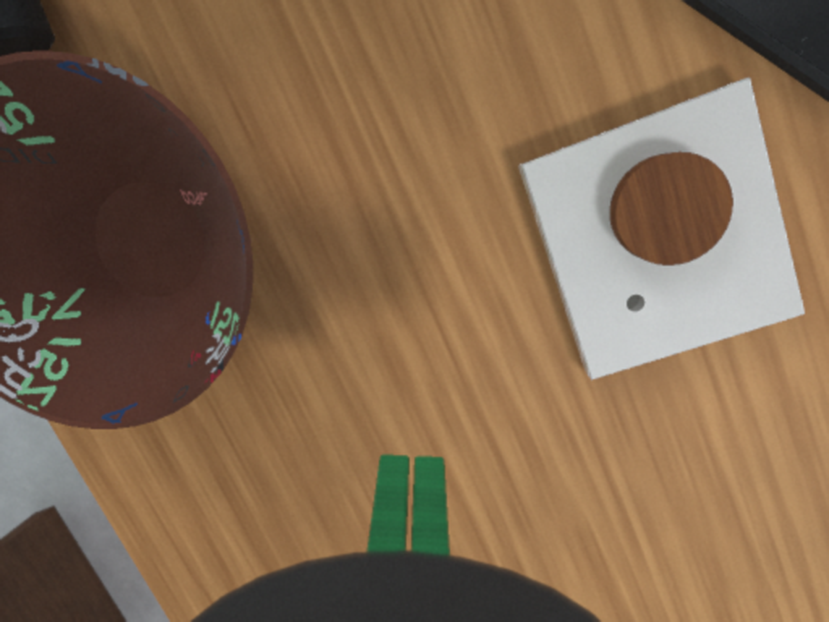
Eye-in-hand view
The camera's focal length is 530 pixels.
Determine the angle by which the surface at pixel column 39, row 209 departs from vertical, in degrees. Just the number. 41
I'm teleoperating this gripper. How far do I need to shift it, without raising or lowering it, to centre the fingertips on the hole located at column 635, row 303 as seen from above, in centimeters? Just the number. 6.8
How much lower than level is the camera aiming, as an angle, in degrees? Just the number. 75
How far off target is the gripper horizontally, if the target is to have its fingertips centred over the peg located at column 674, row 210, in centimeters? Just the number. 8.8
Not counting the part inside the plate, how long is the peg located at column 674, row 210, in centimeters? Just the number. 0.7
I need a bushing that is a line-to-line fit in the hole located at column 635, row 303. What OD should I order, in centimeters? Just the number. 0.5
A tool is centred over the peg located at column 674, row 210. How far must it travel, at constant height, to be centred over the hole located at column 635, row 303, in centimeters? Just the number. 2.7
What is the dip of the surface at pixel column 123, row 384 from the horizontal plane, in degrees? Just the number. 53
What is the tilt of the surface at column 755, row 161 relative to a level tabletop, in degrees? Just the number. 0
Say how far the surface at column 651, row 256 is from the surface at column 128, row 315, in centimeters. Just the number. 15.5
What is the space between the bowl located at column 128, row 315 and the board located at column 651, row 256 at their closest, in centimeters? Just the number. 7.4
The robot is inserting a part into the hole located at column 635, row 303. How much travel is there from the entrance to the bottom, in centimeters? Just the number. 0.5
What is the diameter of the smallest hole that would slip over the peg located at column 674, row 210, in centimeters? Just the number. 2.9
